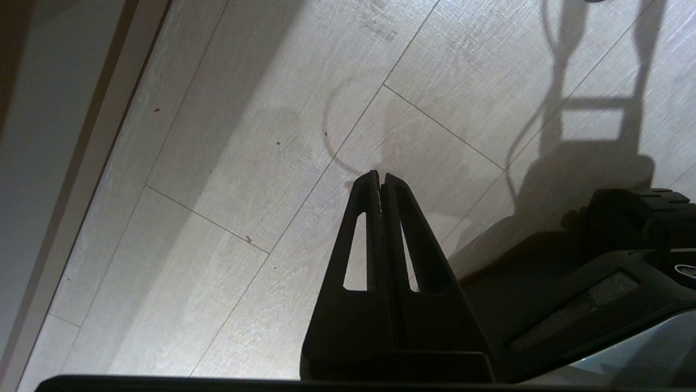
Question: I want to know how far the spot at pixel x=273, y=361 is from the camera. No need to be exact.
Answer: 604 mm.

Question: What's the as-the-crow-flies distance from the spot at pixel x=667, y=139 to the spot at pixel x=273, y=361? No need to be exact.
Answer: 660 mm.

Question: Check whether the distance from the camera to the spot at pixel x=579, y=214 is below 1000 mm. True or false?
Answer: True.

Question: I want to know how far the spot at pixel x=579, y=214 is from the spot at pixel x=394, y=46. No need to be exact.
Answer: 340 mm.

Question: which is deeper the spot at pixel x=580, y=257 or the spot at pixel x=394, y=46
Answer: The spot at pixel x=580, y=257.

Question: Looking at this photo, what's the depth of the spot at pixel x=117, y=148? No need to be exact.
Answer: 465 mm.

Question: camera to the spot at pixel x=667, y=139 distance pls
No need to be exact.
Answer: 442 mm.

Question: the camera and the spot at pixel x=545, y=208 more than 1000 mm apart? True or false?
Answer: False.

